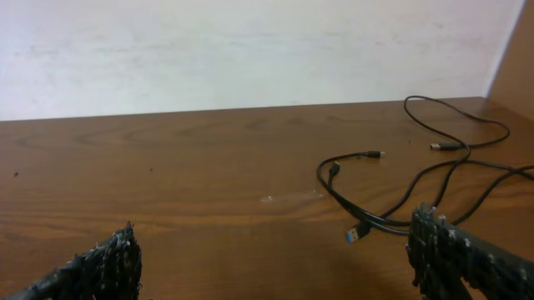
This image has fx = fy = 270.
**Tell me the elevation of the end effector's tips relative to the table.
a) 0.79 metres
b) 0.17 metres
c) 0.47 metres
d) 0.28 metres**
b

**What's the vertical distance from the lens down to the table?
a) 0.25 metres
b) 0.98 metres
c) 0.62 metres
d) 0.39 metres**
a

